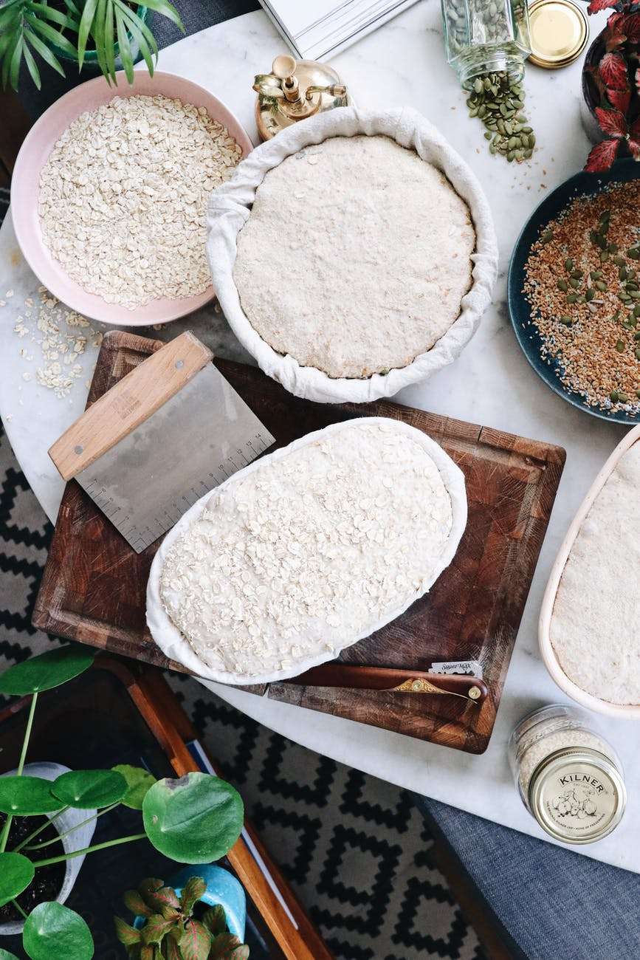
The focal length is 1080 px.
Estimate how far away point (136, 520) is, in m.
0.874
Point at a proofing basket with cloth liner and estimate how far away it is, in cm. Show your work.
Location: (238, 213)
Opposite edges: (330, 400), (365, 112)
Apparent size = √((365 - 330)² + (400 - 112)²) = 290 px
Physical size ≈ 22.1 cm
Distance from the camera = focal length · physical size / apparent size = 1080 · 22.1 / 290 = 82.3 cm
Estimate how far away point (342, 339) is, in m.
0.824
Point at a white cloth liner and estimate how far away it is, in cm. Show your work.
Location: (184, 647)
Opposite edges: (156, 639), (458, 469)
Apparent size = √((458 - 156)² + (639 - 469)²) = 347 px
Physical size ≈ 26.2 cm
Distance from the camera = focal length · physical size / apparent size = 1080 · 26.2 / 347 = 81.5 cm
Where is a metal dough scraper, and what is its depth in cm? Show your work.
Location: (160, 441)
Opposite edges: (91, 498), (227, 383)
Apparent size = √((227 - 91)² + (498 - 383)²) = 178 px
Physical size ≈ 14.2 cm
Distance from the camera = focal length · physical size / apparent size = 1080 · 14.2 / 178 = 86.2 cm
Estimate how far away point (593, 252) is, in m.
0.870
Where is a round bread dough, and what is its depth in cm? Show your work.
Location: (354, 256)
Opposite edges: (277, 351), (431, 164)
Apparent size = √((431 - 277)² + (351 - 164)²) = 242 px
Physical size ≈ 18.4 cm
Distance from the camera = focal length · physical size / apparent size = 1080 · 18.4 / 242 = 82.1 cm
